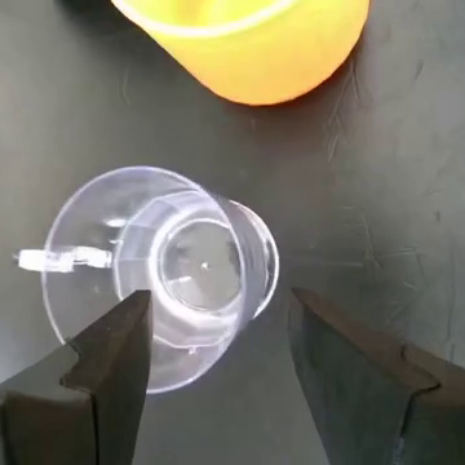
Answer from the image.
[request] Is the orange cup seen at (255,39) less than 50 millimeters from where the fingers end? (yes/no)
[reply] no
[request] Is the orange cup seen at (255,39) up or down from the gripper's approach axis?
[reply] up
